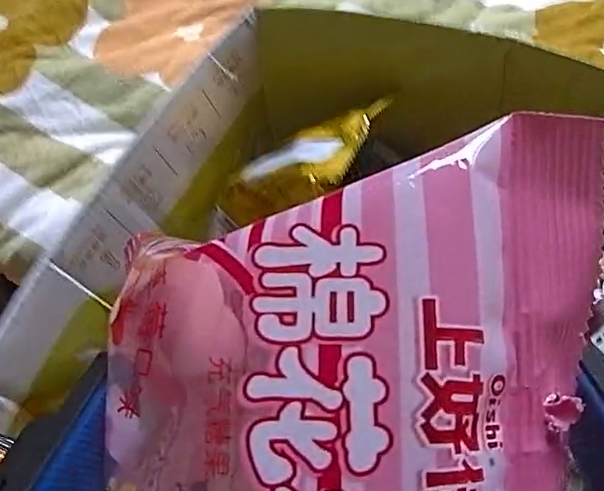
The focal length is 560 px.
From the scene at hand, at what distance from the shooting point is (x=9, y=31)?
0.669 meters

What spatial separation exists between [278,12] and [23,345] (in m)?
0.174

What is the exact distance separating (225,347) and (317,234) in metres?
0.026

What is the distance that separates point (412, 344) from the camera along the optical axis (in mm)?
91

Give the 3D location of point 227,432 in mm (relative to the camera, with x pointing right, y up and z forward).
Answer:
(-13, -33, 94)

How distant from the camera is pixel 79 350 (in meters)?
0.215

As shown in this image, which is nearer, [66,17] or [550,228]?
[550,228]

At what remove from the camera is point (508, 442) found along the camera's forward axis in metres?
0.087

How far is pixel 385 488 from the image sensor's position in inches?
3.40

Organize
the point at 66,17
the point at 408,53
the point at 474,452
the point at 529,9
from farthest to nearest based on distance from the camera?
the point at 66,17 → the point at 529,9 → the point at 408,53 → the point at 474,452

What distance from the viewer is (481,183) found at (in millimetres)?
94

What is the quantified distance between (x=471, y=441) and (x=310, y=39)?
19.1 centimetres

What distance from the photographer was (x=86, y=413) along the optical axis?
0.099 metres

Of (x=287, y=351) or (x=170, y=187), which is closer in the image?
(x=287, y=351)

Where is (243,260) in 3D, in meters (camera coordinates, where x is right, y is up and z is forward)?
(-0.011, -0.003, 0.101)

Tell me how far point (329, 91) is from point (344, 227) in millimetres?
159

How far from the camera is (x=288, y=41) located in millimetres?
236
